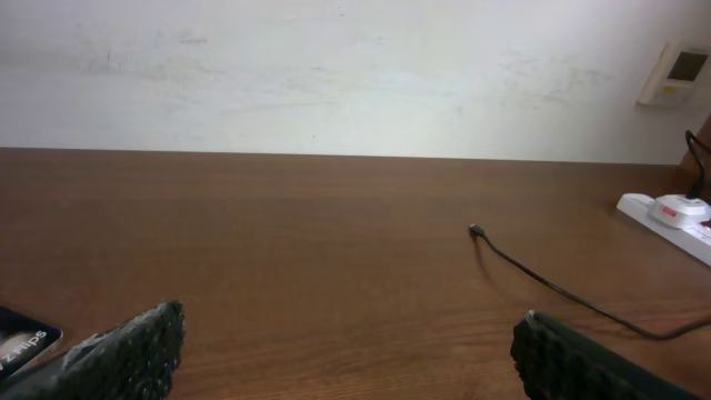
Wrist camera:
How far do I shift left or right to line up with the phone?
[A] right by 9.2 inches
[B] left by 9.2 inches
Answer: B
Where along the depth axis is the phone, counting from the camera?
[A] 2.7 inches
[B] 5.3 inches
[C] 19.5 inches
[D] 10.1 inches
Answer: D
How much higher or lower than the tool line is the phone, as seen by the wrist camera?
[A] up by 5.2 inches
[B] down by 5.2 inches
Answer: B
